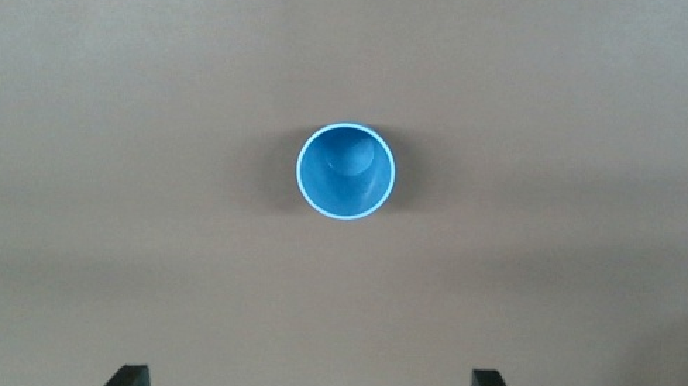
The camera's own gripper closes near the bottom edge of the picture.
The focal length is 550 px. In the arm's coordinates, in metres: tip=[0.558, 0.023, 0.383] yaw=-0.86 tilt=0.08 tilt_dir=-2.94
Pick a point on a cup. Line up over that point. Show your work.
Cup: at (346, 164)
Going straight down, the gripper lands at: (352, 172)
Error right in the picture ≈ -0.006 m
Error up in the picture ≈ 0.009 m
Picture right, in the arm's axes = (cos(yaw), sin(yaw)) = (cos(-0.86), sin(-0.86)) = (0.652, -0.758)
Picture up, in the arm's axes = (-sin(yaw), cos(yaw)) = (0.758, 0.652)
Move = error right × picture right + error up × picture up = -0.006 × (0.652, -0.758) + 0.009 × (0.758, 0.652) = (0.003, 0.010) m
Target = tip + move = (0.558, 0.023) + (0.003, 0.010) = (0.561, 0.033) m
Length of the move = √(0.003² + 0.010²) = 0.010 m
Lined up before moving (within 0.02 m)? 0.010 < 0.02, so yes
